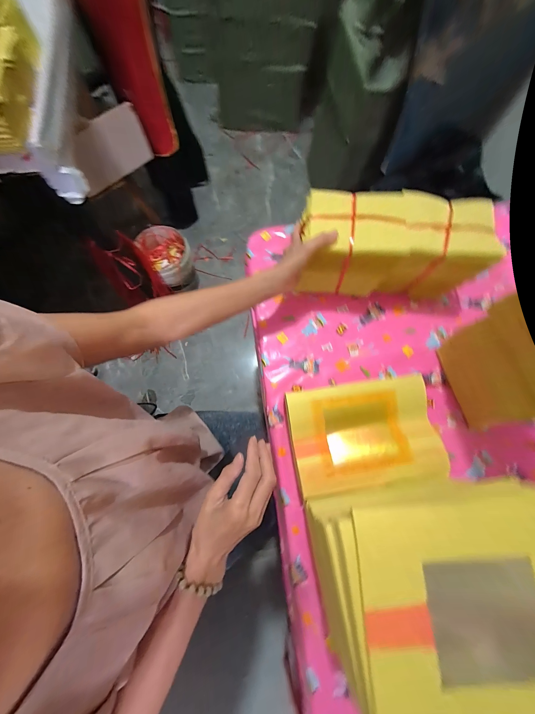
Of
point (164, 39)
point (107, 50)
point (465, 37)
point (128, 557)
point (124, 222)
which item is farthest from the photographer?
point (164, 39)

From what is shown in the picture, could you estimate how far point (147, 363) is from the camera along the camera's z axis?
1225mm

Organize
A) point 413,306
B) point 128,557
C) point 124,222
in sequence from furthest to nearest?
point 124,222
point 413,306
point 128,557

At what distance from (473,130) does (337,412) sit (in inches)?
42.79

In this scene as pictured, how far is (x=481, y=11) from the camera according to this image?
24.15 inches

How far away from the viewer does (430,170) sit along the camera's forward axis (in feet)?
2.913

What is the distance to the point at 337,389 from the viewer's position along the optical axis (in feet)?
1.292

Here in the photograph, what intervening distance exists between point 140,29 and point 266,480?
144.5 cm

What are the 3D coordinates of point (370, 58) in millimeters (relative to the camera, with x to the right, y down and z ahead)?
(366, -1062, 844)

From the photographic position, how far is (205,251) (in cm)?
138.3

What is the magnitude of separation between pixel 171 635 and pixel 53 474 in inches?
9.54

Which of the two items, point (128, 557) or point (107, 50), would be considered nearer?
point (128, 557)

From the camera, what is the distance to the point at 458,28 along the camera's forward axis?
0.647 m

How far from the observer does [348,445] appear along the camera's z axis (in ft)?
1.242

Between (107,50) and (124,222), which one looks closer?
(107,50)

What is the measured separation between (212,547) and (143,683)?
0.470ft

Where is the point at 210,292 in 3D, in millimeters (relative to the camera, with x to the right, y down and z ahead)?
(-91, -104, 379)

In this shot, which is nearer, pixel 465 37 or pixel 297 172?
pixel 465 37

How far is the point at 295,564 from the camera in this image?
396 millimetres

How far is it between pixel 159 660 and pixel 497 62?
4.636 ft

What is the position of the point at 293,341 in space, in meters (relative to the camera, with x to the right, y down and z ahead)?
(0.055, -0.033, 0.491)

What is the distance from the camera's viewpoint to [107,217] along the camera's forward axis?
115.7cm

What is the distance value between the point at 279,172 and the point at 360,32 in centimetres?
67.5
